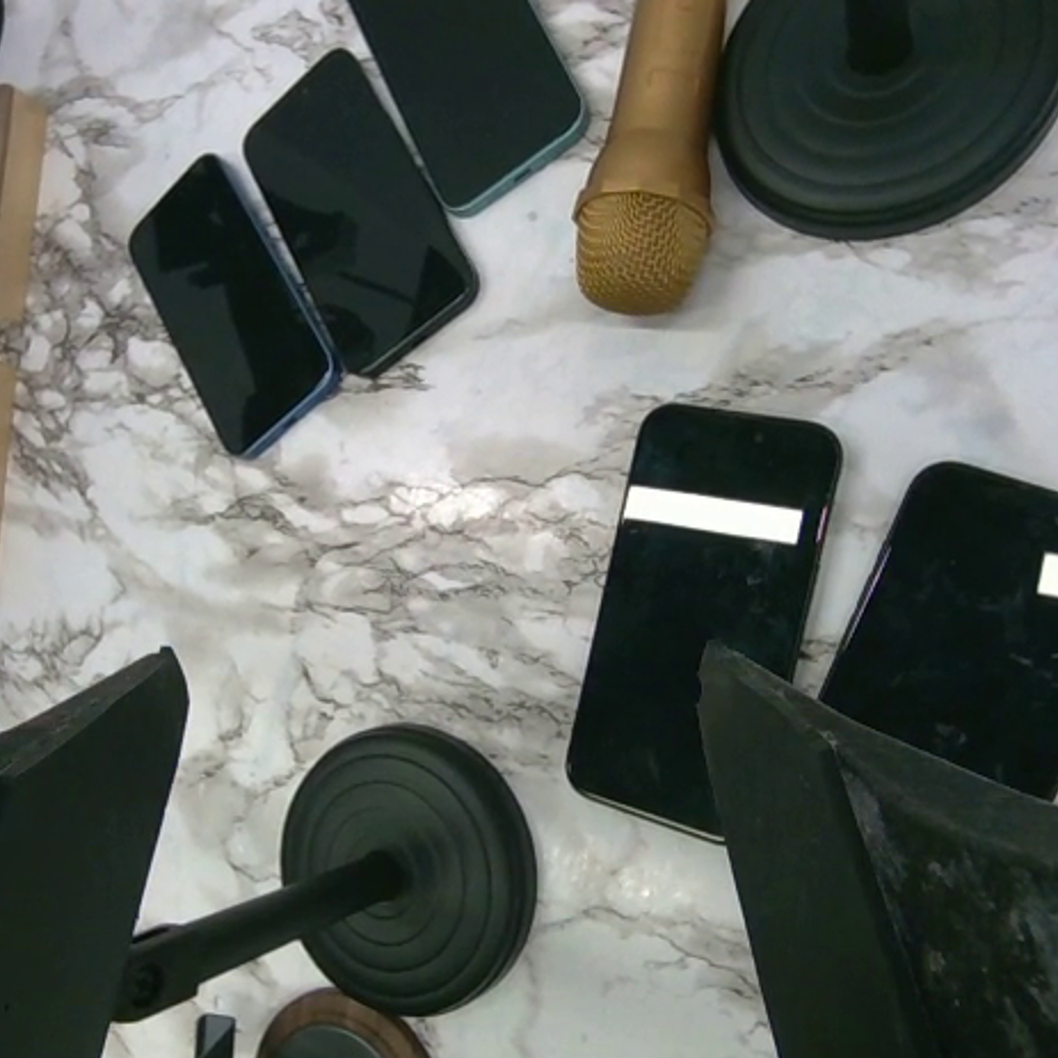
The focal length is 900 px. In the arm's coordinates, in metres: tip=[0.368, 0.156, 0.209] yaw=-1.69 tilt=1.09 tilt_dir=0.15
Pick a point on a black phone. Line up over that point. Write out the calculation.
Black phone: at (1006, 592)
Where the gripper would land: (705, 678)
Error right in the image ~ 0.096 m
Error up in the image ~ 0.025 m
Image right, in the arm's axes = (cos(yaw), sin(yaw)) = (cos(-1.69), sin(-1.69)) = (-0.119, -0.993)
Image up, in the arm's axes = (-sin(yaw), cos(yaw)) = (0.993, -0.119)
Move = error right * image right + error up * image up = 0.096 * (-0.119, -0.993) + 0.025 * (0.993, -0.119) = (0.013, -0.098) m
New position = tip + move = (0.368, 0.156) + (0.013, -0.098) = (0.381, 0.058) m
Length of the move = sqrt(0.013**2 + (-0.098)**2) = 0.099 m
Lined up already (within 0.02 m)? 0.099 >= 0.02, so no
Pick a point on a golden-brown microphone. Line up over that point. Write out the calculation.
Golden-brown microphone: at (645, 218)
Where the gripper would land: (705, 678)
Error right in the image ~ -0.001 m
Error up in the image ~ 0.151 m
Image right, in the arm's axes = (cos(yaw), sin(yaw)) = (cos(-1.69), sin(-1.69)) = (-0.119, -0.993)
Image up, in the arm's axes = (-sin(yaw), cos(yaw)) = (0.993, -0.119)
Move = error right * image right + error up * image up = -0.001 * (-0.119, -0.993) + 0.151 * (0.993, -0.119) = (0.150, -0.017) m
New position = tip + move = (0.368, 0.156) + (0.150, -0.017) = (0.518, 0.139) m
Length of the move = sqrt(0.150**2 + (-0.017)**2) = 0.151 m
Lined up already (within 0.02 m)? 0.151 >= 0.02, so no
